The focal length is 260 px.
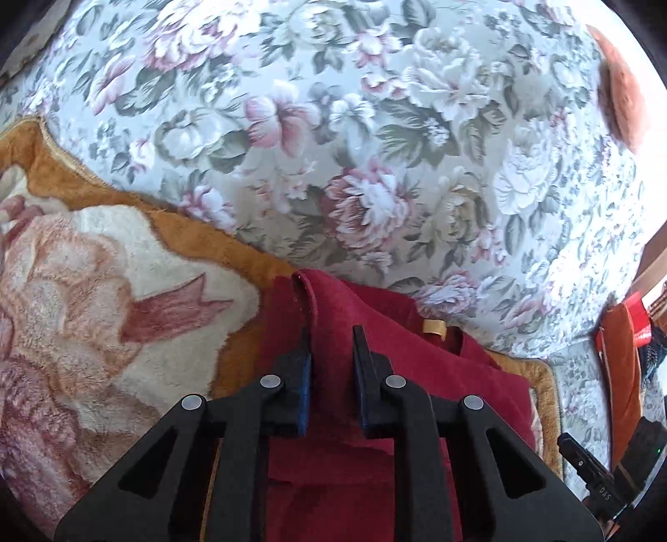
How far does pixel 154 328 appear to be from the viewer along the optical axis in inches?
5.85

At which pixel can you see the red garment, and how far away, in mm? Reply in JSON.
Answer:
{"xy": [334, 304], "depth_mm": 111}

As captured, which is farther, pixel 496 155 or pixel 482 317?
pixel 482 317

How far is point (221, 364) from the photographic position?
163 millimetres

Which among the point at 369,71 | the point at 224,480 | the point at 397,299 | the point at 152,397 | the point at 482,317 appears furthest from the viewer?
the point at 482,317

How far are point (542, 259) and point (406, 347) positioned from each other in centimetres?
29.8

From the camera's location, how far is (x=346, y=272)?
26.5 centimetres

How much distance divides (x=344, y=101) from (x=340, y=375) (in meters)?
0.206

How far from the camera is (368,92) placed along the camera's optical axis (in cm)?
18.3

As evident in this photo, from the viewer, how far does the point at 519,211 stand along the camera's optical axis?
248 millimetres

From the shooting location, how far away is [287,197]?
21.6 centimetres

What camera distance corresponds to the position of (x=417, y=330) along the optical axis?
28.6 cm

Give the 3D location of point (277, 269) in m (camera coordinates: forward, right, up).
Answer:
(0.241, -0.050, 0.003)

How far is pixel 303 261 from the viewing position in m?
0.258

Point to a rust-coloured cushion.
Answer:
(621, 100)

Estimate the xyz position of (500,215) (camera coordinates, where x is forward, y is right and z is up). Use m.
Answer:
(0.245, 0.197, 0.066)

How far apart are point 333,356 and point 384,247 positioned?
17.0 cm

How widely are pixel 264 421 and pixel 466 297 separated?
29.7cm

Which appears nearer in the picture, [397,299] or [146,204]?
[146,204]

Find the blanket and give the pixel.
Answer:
(84, 292)
